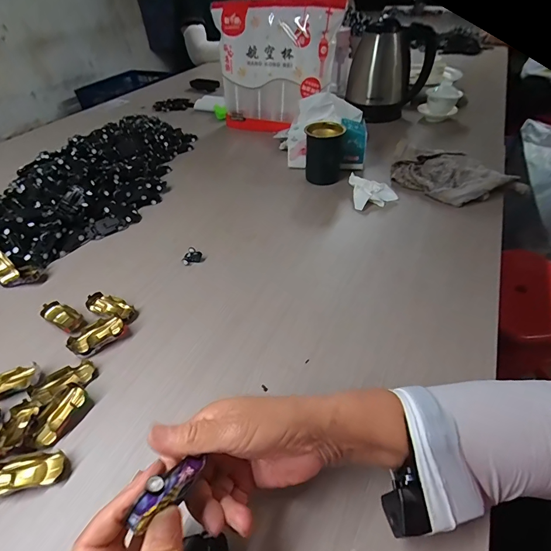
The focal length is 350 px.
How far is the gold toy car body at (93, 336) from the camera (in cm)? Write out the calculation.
Opposite edges: (71, 352), (123, 321)
Real size ≈ 7.4 cm
Apparent size = √((123 - 71)² + (352 - 321)²) = 61 px
Distance from the camera = focal length × real size / apparent size = 350 × 7.4 / 61 = 42.5 cm
